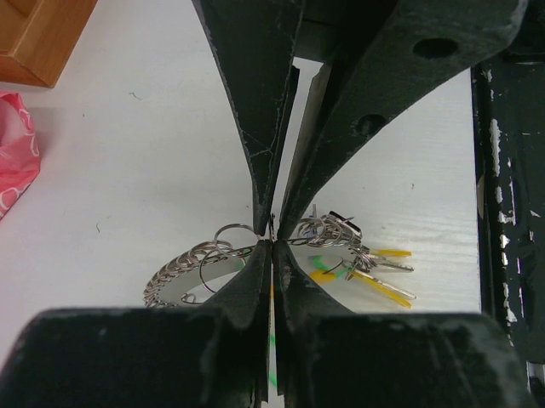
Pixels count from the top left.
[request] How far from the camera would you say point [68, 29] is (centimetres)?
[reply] 36 cm.
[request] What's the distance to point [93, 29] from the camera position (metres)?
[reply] 0.37 m.
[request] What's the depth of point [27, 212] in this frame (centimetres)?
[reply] 31 cm.
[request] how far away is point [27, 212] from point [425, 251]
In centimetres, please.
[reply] 35 cm.
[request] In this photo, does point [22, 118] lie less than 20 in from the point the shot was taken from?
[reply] Yes.
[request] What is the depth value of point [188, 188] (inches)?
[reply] 11 in.
